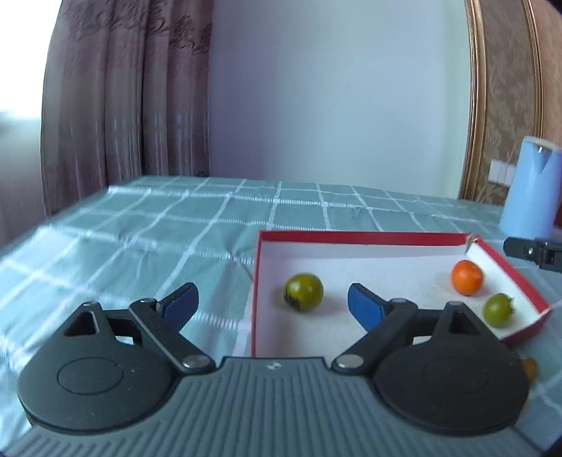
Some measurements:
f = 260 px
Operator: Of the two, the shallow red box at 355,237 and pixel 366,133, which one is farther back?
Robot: Pixel 366,133.
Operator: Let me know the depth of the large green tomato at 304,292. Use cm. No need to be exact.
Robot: 21 cm.
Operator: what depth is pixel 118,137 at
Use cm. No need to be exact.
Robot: 73 cm.
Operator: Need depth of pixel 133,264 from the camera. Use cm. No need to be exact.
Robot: 27 cm.
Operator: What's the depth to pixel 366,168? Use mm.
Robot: 1081 mm.
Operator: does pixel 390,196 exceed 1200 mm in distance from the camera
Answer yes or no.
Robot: No.
